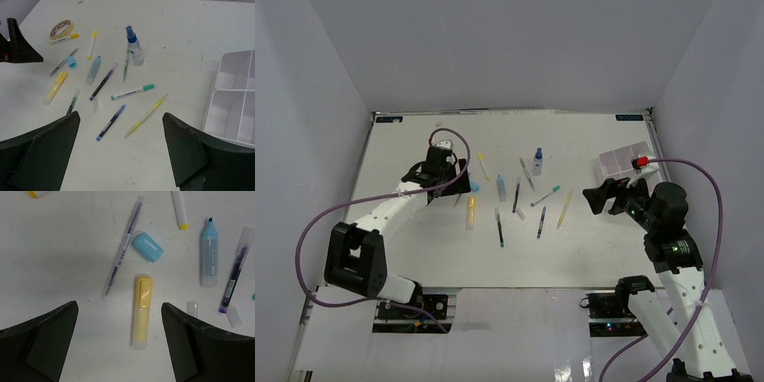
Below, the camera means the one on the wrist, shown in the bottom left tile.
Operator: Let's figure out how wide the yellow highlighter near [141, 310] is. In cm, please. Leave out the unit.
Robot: 2.4
